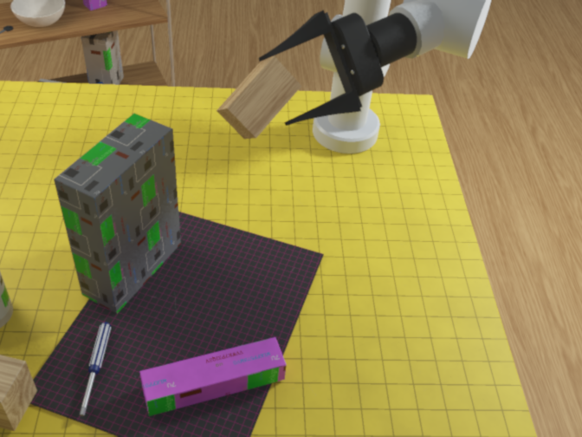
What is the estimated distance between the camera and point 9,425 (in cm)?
80.9

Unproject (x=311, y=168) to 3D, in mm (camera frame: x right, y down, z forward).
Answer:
(36, -88, 1201)

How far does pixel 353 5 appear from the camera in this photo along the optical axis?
1071mm

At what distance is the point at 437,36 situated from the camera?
894 mm

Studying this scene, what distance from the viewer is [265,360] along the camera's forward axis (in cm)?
87.3

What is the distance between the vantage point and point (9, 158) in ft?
3.823

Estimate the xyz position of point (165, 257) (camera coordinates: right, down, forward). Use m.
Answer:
(-0.190, 0.058, 1.021)

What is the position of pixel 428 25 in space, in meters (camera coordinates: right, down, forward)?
(0.177, -0.249, 0.880)

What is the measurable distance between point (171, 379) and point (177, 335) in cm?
9.9

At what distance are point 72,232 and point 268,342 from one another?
0.292m

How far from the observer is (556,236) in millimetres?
2075

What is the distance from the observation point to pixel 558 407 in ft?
5.458

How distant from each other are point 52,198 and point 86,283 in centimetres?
23.3

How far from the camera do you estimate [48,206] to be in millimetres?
1091

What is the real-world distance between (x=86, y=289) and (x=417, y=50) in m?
0.560

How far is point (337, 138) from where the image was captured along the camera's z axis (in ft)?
3.980
